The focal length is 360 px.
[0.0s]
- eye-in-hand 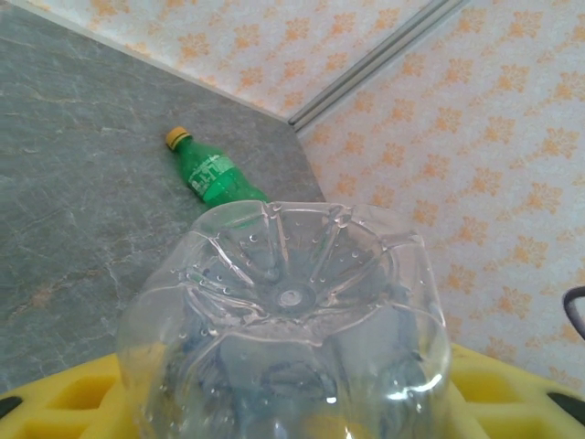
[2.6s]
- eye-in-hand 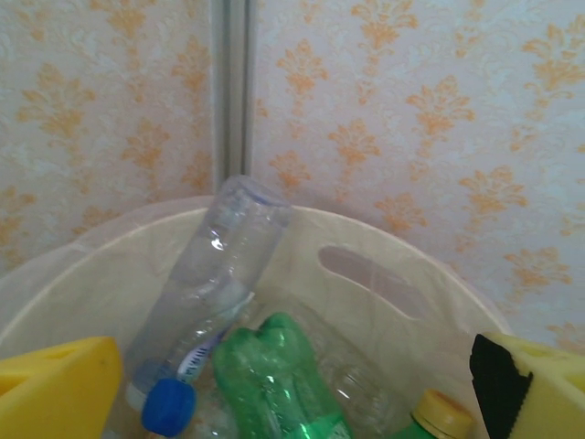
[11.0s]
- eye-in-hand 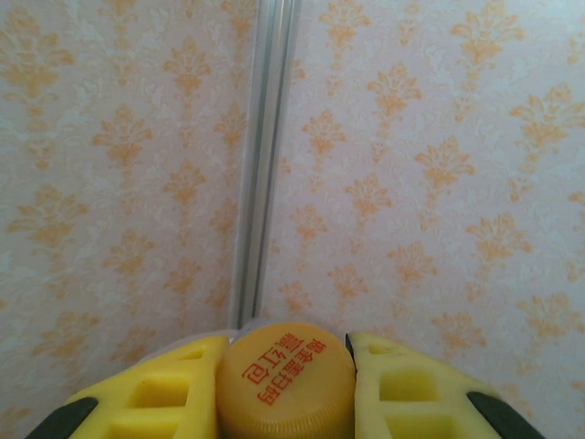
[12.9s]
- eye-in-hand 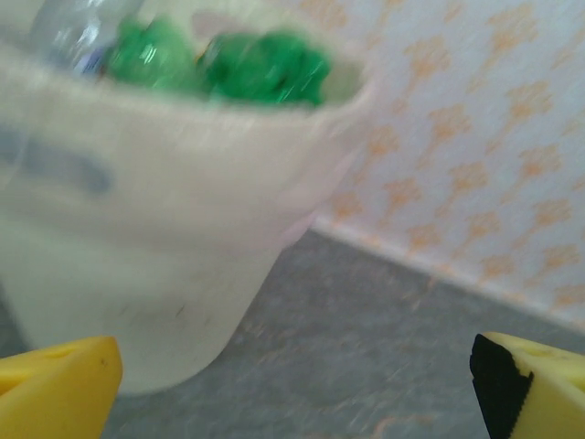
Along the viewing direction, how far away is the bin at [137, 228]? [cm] roughly 16.2 cm
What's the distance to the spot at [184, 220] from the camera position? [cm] roughly 16.1 cm
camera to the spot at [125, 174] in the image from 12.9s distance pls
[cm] roughly 13.9 cm
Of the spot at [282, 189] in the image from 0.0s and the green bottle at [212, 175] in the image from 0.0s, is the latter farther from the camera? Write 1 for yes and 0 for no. 0
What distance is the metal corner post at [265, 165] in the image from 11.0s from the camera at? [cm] roughly 46.9 cm
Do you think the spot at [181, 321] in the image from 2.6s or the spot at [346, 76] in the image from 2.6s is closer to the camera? the spot at [181, 321] in the image from 2.6s
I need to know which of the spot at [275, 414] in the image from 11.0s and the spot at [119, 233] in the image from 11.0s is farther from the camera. the spot at [119, 233] in the image from 11.0s
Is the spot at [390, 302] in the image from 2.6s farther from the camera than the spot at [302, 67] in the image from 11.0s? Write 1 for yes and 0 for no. 0
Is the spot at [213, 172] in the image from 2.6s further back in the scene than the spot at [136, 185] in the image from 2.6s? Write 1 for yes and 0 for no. 1
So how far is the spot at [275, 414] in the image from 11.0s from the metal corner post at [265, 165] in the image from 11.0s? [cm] roughly 41.8 cm
